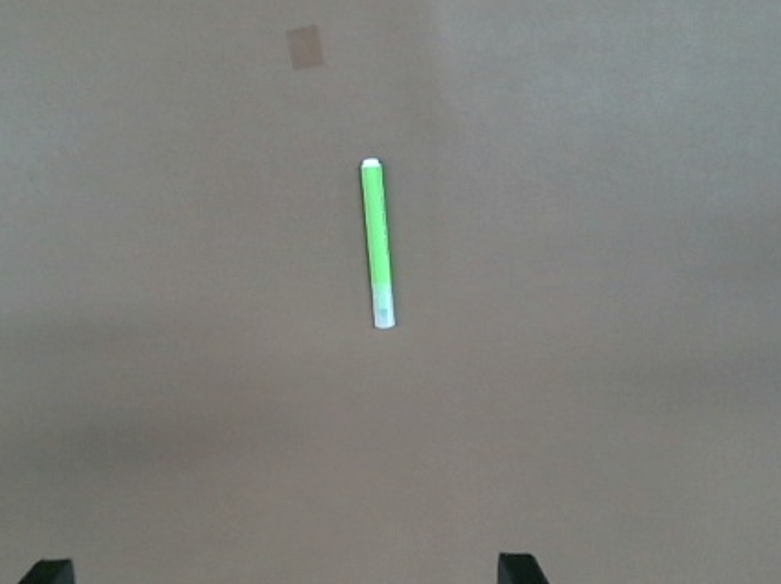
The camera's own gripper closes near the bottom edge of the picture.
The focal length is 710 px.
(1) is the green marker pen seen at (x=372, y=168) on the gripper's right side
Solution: yes
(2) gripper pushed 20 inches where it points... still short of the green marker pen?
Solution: no
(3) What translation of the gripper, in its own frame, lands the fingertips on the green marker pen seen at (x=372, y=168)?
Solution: 1.5 inches right, 5.1 inches up, 15.6 inches forward
